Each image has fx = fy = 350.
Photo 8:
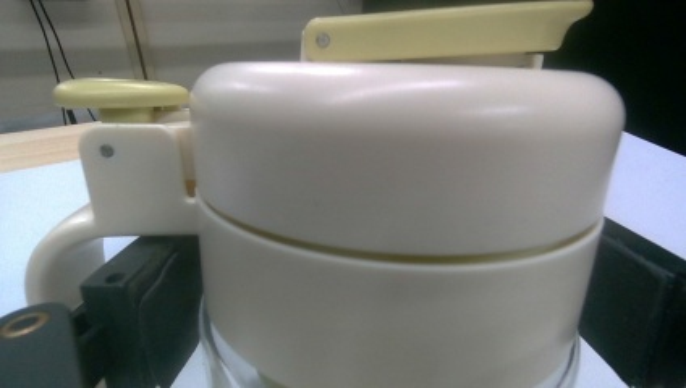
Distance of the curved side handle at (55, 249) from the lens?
~7.3 centimetres

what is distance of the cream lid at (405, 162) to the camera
~4.0 centimetres

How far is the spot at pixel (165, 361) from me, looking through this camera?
~6.6 centimetres

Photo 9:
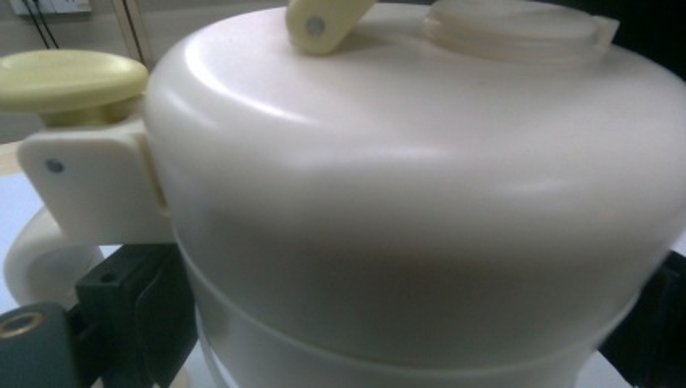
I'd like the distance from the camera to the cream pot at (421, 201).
~4.3 centimetres

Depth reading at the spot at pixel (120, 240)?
~7.0 centimetres

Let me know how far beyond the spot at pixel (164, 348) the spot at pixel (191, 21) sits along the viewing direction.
~111.6 centimetres

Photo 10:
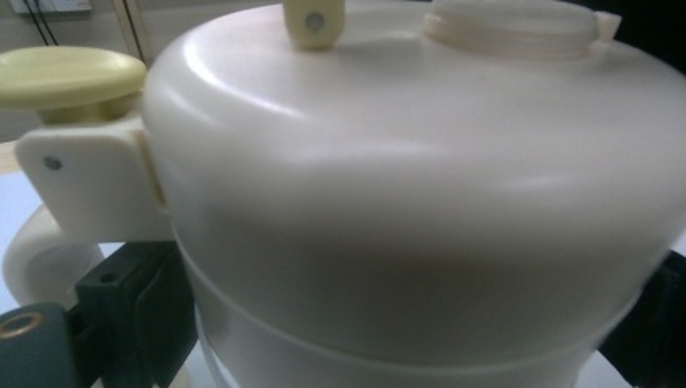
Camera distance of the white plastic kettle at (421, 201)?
~4.3 centimetres

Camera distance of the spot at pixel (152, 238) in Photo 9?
~6.9 centimetres

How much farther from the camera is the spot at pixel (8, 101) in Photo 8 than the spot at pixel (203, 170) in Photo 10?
96.8 centimetres

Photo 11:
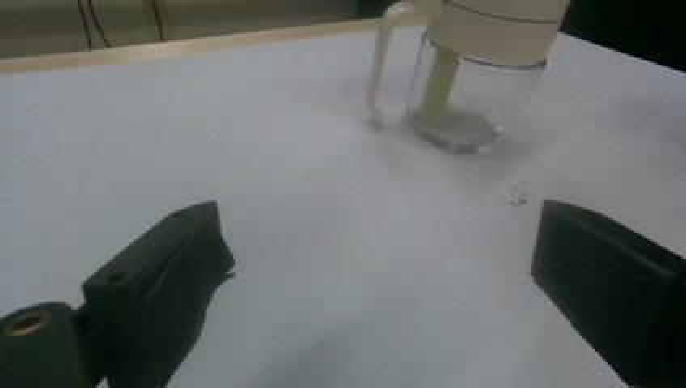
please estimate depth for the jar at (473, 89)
~22.8 centimetres

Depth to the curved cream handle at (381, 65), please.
~24.7 centimetres

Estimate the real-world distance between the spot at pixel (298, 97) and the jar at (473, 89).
~14.4 centimetres

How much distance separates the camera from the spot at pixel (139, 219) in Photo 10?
~6.7 centimetres

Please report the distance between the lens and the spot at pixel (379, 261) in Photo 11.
~18.1 centimetres

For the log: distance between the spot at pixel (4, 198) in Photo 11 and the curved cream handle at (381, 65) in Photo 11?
~23.6 centimetres

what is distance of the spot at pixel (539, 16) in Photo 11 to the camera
~19.9 centimetres

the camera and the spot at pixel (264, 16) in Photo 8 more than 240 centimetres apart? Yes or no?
No

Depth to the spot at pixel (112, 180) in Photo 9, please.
~6.2 centimetres

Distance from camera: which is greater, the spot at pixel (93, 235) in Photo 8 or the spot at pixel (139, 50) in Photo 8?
The spot at pixel (139, 50) in Photo 8

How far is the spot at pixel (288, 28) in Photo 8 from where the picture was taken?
~138.9 centimetres

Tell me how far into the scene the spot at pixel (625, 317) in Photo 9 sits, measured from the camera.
~6.6 centimetres

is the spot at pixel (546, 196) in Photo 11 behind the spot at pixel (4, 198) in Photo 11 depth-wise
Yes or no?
Yes

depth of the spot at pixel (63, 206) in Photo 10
~6.6 centimetres

